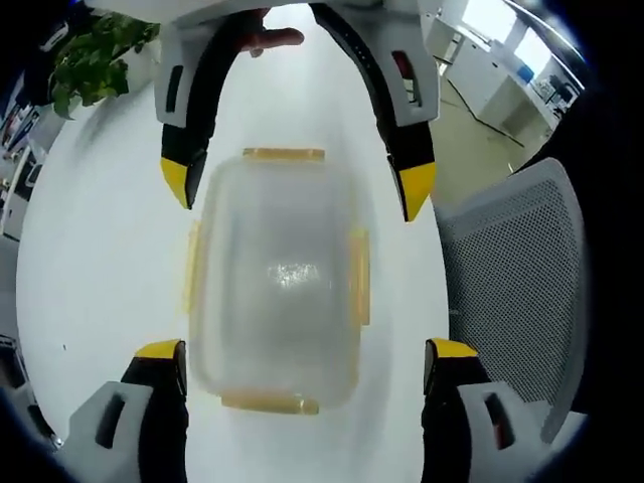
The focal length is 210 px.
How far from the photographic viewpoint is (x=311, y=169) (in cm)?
22.5

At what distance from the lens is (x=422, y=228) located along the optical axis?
0.217 m

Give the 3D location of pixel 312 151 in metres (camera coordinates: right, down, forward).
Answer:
(-0.003, -0.107, 0.232)

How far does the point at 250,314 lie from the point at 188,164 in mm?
137

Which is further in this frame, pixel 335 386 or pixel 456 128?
pixel 456 128

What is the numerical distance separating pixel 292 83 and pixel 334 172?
19.3cm

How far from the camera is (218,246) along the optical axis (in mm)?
196

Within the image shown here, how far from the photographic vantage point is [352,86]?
27.8cm

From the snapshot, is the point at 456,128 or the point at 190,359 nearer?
the point at 190,359

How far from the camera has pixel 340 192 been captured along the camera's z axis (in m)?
0.220

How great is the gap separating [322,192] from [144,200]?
0.739 feet

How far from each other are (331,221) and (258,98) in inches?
8.82

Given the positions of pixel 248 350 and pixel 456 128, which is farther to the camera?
pixel 456 128

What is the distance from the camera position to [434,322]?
0.189 m

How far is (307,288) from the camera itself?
0.192m

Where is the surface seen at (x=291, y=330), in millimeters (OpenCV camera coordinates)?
(-21, 78, 181)

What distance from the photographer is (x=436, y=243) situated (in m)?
0.214
